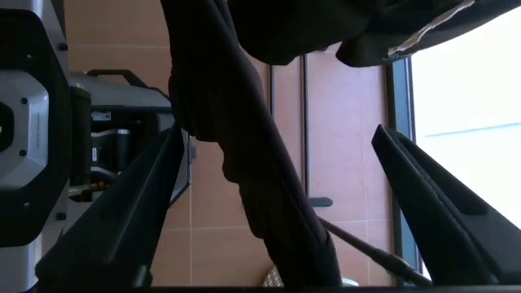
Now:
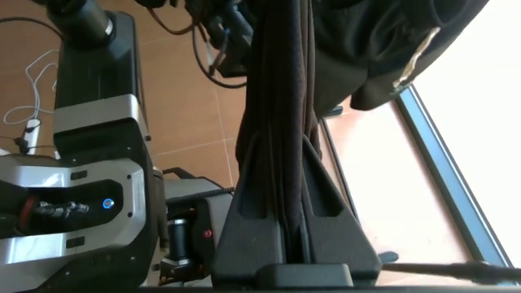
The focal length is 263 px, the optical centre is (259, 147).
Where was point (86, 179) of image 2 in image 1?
out of view
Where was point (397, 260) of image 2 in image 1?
[330, 207]
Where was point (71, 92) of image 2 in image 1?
out of view
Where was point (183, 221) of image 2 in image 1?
[128, 132]
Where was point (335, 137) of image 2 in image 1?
[311, 76]
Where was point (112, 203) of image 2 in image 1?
[1, 129]
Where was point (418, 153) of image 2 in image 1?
[385, 114]
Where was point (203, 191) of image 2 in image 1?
[154, 106]
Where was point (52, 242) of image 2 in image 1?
out of view
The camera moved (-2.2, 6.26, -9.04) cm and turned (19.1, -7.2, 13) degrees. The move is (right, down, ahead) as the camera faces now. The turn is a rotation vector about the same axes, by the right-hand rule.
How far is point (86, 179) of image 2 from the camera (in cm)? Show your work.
Same point in image 1: out of view, so can't triangulate
Depth ≈ 41.5 cm
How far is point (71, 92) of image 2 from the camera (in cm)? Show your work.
Same point in image 1: out of view, so can't triangulate
Depth ≈ 46.3 cm
